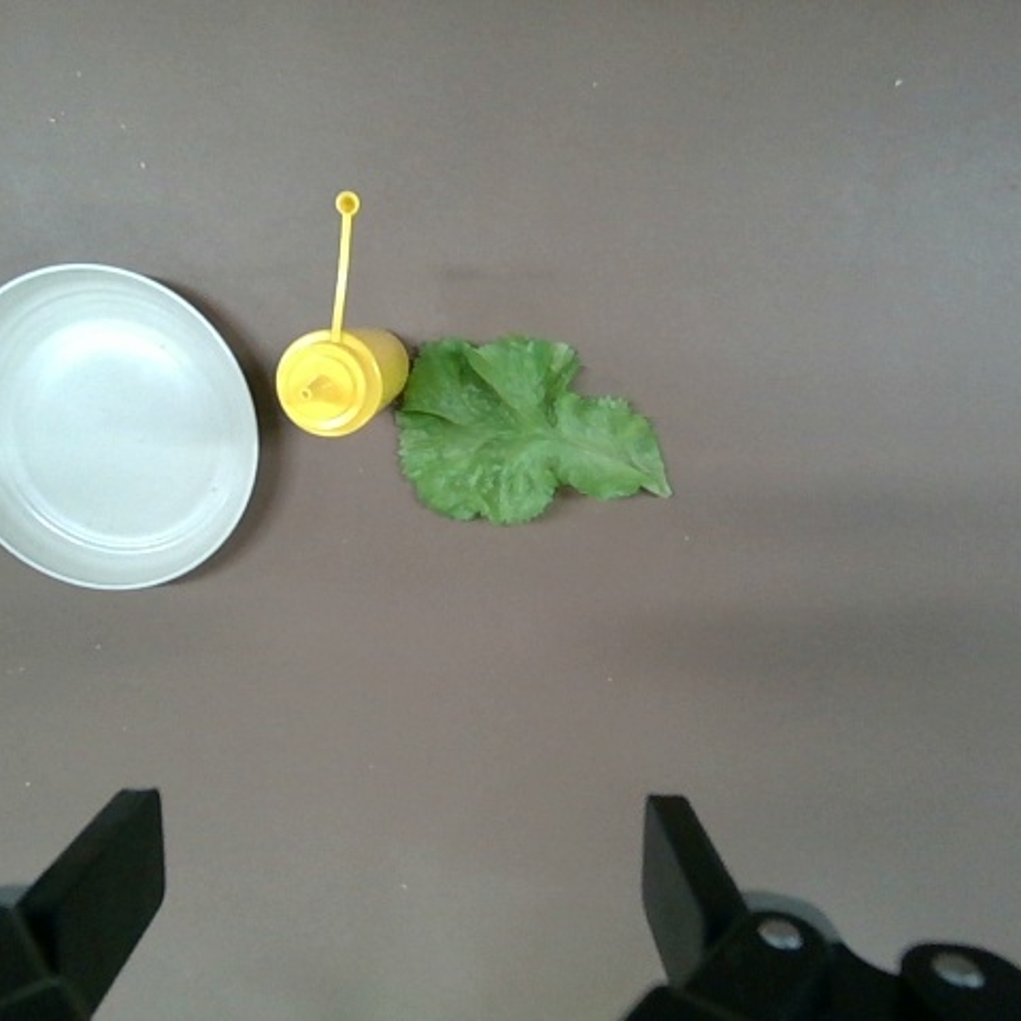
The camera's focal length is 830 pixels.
What's the minimum gripper opening that fits around the lettuce leaf at (494, 430)?
A grasp on the lettuce leaf at (494, 430) requires a jaw opening of about 10.4 cm.
how far away is the cream-white plate at (98, 415) from the camera in this shot
The cream-white plate at (98, 415) has a depth from the camera of 51.3 cm.
Quick question, how long is the lettuce leaf at (494, 430)?
In the real world, the longest dimension of the lettuce leaf at (494, 430) is about 15.0 cm.
i need the depth for the yellow squeeze bottle at (339, 373)
Seen from the camera, the yellow squeeze bottle at (339, 373) lies at a depth of 35.3 cm.
how far away is the lettuce leaf at (494, 430) from the camera in this shot
Seen from the camera, the lettuce leaf at (494, 430) lies at a depth of 49.6 cm.
